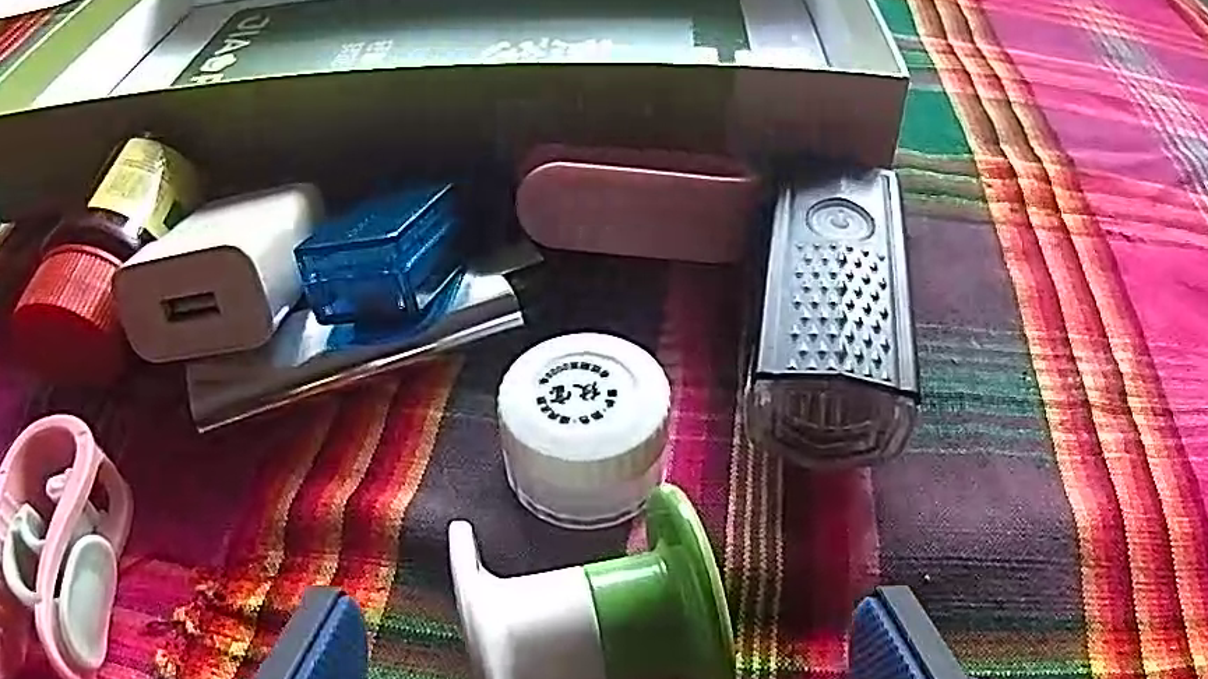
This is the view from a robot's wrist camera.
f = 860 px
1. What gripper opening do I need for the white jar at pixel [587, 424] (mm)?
I'd put it at 25 mm.
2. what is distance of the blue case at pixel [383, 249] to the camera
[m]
Close to 0.14 m.
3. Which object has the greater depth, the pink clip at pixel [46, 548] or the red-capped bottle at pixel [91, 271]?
That's the red-capped bottle.
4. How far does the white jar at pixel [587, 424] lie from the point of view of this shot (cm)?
13 cm or so.
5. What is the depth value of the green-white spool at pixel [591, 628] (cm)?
Approximately 10 cm.
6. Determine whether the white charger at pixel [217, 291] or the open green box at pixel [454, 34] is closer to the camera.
I'd say the white charger.
